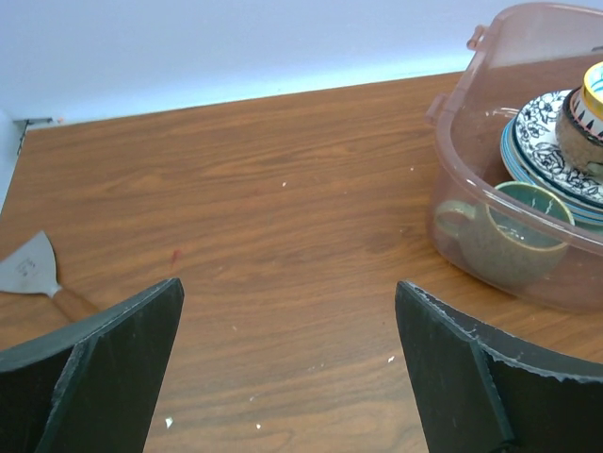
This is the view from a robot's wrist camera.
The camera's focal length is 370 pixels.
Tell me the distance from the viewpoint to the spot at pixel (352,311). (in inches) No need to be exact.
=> 16 inches
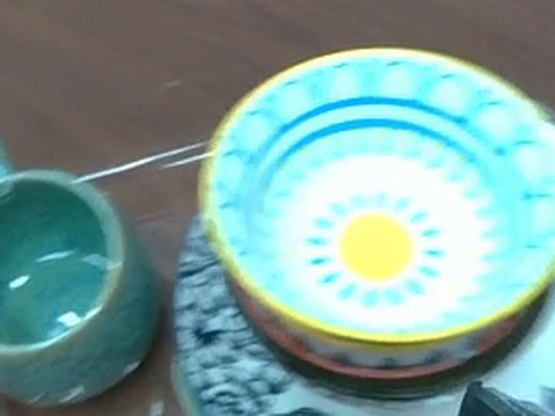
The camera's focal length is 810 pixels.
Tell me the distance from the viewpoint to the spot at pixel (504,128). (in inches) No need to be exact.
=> 12 inches
